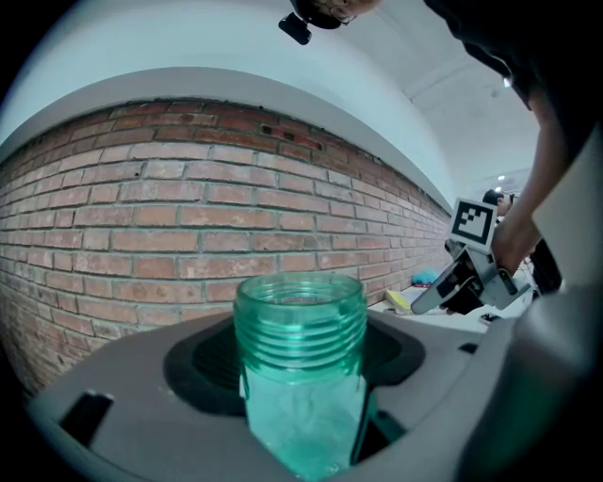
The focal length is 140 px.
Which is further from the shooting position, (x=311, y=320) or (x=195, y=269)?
(x=195, y=269)

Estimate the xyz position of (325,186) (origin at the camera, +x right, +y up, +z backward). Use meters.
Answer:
(0.087, 0.186, -0.459)

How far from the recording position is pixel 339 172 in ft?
1.62

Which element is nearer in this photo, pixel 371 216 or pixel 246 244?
pixel 246 244

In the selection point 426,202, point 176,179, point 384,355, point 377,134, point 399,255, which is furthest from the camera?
point 426,202

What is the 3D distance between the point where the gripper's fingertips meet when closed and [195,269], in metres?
0.30

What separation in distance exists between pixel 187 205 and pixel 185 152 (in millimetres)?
152

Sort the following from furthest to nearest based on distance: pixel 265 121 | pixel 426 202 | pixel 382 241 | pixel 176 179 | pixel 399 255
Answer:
pixel 426 202 → pixel 399 255 → pixel 382 241 → pixel 265 121 → pixel 176 179

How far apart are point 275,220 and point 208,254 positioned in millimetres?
186

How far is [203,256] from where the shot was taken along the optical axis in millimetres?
288

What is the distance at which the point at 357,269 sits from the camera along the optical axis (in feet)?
1.64

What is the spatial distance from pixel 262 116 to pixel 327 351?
57.1 centimetres

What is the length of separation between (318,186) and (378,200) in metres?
0.33

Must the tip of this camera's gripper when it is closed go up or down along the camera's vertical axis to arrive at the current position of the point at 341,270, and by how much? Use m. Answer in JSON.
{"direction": "down", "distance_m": 0.045}

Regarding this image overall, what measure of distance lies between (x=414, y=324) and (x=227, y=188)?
39.8 centimetres

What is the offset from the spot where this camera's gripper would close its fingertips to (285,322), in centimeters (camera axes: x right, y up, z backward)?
(-1.3, 2.1, 5.8)

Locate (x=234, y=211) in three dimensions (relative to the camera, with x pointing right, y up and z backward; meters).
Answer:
(-0.161, 0.075, -0.327)

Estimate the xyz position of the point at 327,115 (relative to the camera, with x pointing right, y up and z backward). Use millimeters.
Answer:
(88, 405, -362)

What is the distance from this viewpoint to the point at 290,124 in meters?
0.41

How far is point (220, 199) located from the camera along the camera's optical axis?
314mm

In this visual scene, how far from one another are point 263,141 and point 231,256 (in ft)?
1.13

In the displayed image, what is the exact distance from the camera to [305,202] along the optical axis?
0.42 metres

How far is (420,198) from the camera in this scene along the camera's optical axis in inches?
34.76

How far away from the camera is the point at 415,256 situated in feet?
2.52

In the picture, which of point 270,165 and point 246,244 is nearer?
point 246,244

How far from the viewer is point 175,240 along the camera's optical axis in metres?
0.26

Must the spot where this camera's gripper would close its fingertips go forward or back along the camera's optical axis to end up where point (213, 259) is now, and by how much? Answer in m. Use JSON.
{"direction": "forward", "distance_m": 0.189}
